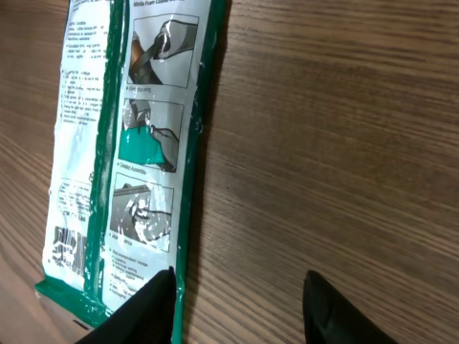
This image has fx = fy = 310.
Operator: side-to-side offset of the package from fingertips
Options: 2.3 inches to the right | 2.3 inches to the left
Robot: 2.3 inches to the left
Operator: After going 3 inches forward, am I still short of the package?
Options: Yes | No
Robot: Yes
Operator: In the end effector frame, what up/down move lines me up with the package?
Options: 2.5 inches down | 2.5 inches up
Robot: 2.5 inches up
